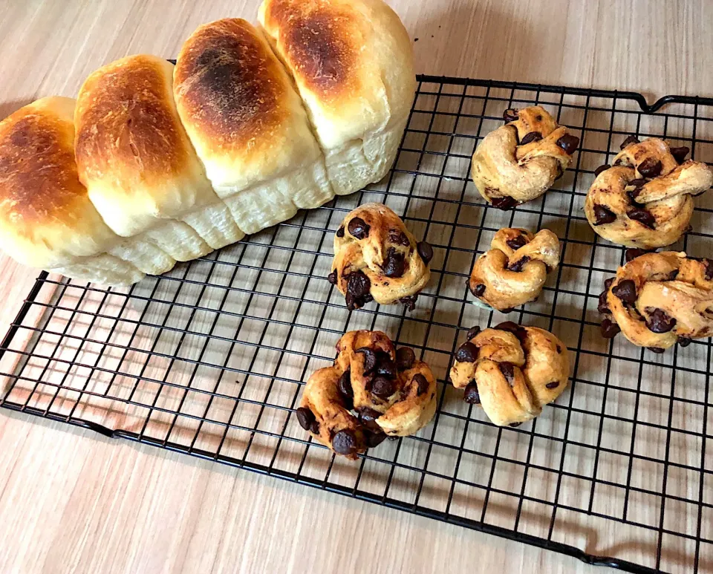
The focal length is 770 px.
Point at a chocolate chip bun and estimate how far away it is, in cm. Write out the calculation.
Location: (368, 394)
Opposite edges: (301, 424), (428, 367)
Apparent size = sqrt((428 - 301)^2 + (424 - 367)^2) = 139 px
Physical size: about 6.5 cm
Depth = focal length * physical size / apparent size = 770 * 6.5 / 139 = 36.0 cm
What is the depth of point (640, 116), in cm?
43.6
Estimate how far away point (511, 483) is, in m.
0.368
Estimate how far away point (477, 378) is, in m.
0.354
